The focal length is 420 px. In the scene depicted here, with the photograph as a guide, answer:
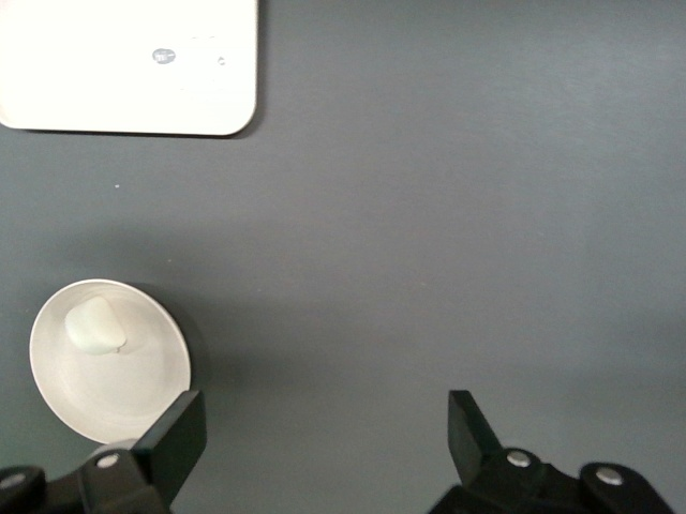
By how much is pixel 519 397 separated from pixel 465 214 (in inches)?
8.03

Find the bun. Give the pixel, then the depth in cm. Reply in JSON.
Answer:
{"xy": [94, 326], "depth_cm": 48.4}

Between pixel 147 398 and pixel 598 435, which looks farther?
pixel 147 398

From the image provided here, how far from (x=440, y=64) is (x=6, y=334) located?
1.957 ft

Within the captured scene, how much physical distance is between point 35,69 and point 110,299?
0.869 ft

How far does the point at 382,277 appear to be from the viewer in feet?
1.44

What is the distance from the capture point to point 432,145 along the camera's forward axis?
1.347 feet

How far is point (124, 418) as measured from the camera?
49.7 centimetres

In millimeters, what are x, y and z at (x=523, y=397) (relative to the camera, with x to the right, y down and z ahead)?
(189, 148, 438)

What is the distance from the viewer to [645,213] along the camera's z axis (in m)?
0.39

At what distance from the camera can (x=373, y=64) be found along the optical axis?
406 mm

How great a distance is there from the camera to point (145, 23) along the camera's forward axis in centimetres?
42.8

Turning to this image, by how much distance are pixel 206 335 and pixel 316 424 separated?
0.16 meters

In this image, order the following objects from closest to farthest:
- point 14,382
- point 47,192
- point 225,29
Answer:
point 225,29 < point 47,192 < point 14,382

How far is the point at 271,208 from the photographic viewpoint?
0.44 metres

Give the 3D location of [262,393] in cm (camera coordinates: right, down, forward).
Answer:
(-9.7, 15.6, 47.9)

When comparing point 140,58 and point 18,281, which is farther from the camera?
point 18,281

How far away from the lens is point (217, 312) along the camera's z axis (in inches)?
18.51
